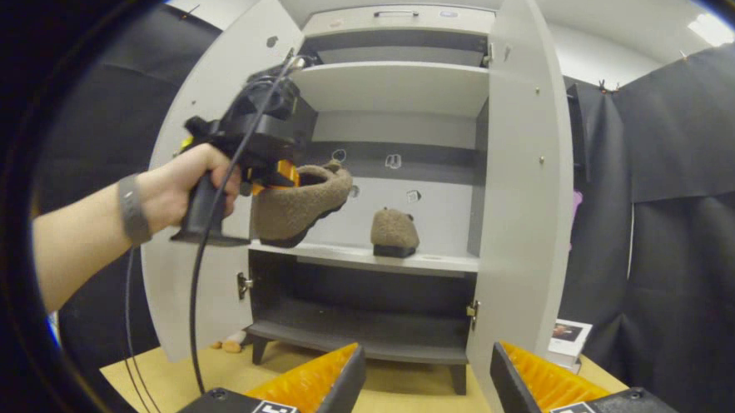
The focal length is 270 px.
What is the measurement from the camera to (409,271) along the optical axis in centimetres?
66.7

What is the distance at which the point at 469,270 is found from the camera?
402 mm

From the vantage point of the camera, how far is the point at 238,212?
0.48 meters

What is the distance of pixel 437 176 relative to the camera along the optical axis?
2.338 feet

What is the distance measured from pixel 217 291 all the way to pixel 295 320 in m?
0.20

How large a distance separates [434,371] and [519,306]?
0.40 metres

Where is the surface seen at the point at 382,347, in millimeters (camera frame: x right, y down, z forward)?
(16, 283, 415)

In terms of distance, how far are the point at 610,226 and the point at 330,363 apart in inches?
45.97

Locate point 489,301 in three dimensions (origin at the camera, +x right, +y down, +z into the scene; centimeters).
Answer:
(16.3, 14.5, 31.2)

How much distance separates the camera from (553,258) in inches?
6.64

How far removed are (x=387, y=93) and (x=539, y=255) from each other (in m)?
0.60

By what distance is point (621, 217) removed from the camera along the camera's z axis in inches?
28.30

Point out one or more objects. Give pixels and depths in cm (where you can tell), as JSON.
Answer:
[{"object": "open cabinet", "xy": [393, 87], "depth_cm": 61.1}, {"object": "brown shoe", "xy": [302, 205]}]

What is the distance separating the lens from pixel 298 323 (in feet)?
1.68

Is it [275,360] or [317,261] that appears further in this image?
[317,261]

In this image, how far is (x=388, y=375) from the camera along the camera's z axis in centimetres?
46.5

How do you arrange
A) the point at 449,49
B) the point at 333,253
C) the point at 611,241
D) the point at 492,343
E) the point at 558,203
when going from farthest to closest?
1. the point at 611,241
2. the point at 449,49
3. the point at 333,253
4. the point at 492,343
5. the point at 558,203

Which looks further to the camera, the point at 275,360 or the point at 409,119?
the point at 409,119
